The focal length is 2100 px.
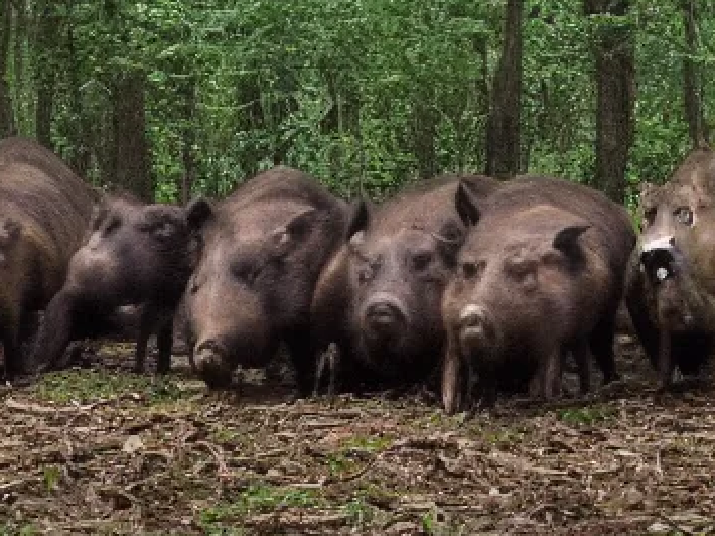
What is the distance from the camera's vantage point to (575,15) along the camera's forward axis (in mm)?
18849

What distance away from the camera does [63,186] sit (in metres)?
13.4

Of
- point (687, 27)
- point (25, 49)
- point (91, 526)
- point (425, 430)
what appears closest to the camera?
point (91, 526)

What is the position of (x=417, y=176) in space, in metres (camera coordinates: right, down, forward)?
(0.54, -0.82, 18.82)

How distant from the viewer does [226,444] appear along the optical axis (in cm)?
914

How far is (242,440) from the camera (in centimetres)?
923

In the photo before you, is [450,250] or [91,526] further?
[450,250]

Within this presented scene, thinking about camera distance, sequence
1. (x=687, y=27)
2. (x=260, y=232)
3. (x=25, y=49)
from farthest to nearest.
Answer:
(x=25, y=49), (x=687, y=27), (x=260, y=232)

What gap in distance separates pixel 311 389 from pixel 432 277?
996 mm

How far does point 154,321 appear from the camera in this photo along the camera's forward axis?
12184 mm

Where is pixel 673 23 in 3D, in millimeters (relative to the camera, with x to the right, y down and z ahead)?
(2844, -2210, 19143)

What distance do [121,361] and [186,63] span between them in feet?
13.9

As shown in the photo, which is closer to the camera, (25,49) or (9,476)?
(9,476)

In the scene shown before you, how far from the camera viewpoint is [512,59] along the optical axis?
16.0 metres

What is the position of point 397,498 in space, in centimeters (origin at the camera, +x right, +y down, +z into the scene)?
(15, 86, 793)

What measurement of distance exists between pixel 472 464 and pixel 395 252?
233cm

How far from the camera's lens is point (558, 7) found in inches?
764

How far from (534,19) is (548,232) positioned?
9.24 m

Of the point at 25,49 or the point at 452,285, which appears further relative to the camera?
the point at 25,49

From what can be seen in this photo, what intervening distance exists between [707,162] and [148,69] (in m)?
5.88

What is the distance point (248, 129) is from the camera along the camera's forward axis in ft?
57.2

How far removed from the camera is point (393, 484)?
824 centimetres

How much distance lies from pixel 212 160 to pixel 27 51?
602 centimetres
